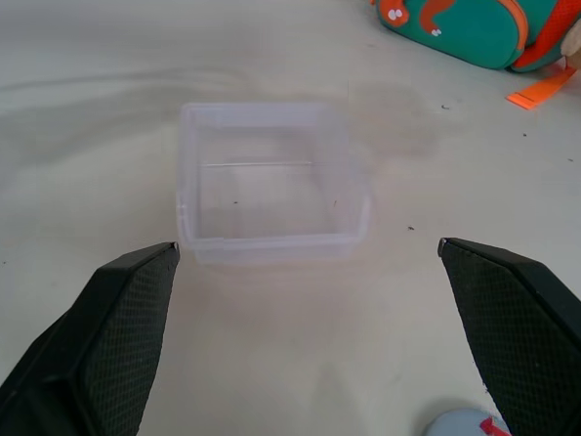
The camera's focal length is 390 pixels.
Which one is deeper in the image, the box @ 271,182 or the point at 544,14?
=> point at 544,14
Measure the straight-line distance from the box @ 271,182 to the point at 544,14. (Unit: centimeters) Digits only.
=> 34.6
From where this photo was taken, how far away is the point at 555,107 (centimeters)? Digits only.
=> 39.4
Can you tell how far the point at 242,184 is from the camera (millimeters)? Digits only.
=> 264
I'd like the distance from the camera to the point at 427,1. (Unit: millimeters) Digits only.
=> 436
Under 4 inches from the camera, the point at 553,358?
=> Yes
